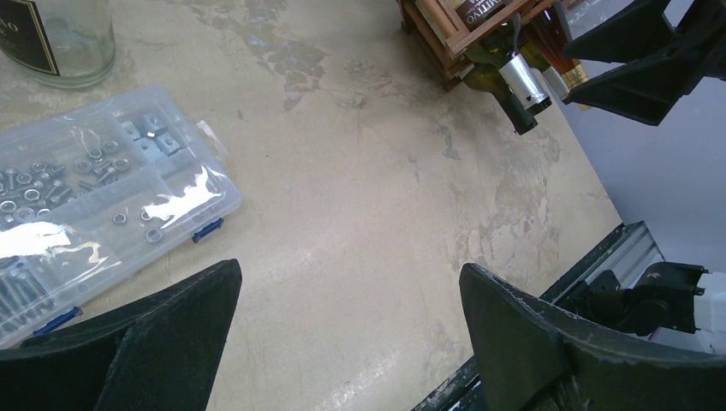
[request] Would panning the wrist camera slightly left bring the label @ x=23, y=38 nearer the image centre?
[reply] yes
[request] If this image were displayed normally, would the bottle @ x=56, y=33 show up on the right or left half?
[reply] left
